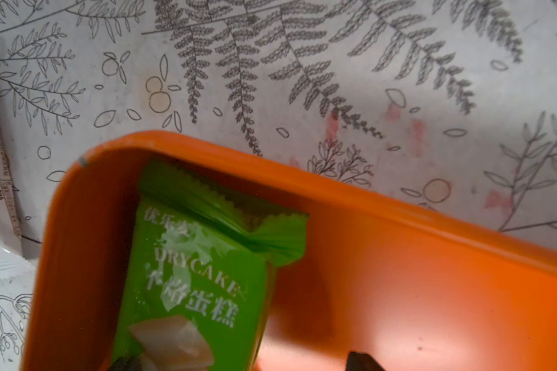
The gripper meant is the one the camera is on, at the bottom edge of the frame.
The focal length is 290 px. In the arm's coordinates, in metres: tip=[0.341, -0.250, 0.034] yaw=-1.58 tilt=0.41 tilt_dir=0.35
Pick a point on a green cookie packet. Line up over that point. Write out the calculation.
Green cookie packet: pixel (212, 237)
Spot straight below the gripper: (238, 367)
Error right in the picture ≈ -0.005 m
Error up in the picture ≈ 0.042 m
Picture right, in the arm's axes = (cos(yaw), sin(yaw)) = (cos(-1.58), sin(-1.58)) = (-0.009, -1.000)
Picture up, in the arm's axes = (-sin(yaw), cos(yaw)) = (1.000, -0.009)
Move = error right × picture right + error up × picture up = -0.005 × (-0.009, -1.000) + 0.042 × (1.000, -0.009) = (0.042, 0.005) m
Goal = tip + move = (0.341, -0.250) + (0.042, 0.005) = (0.383, -0.245) m
Distance to move = √(0.042² + 0.005²) = 0.042 m
Already lined up (within 0.02 m)? 0.042 ≥ 0.02, so no
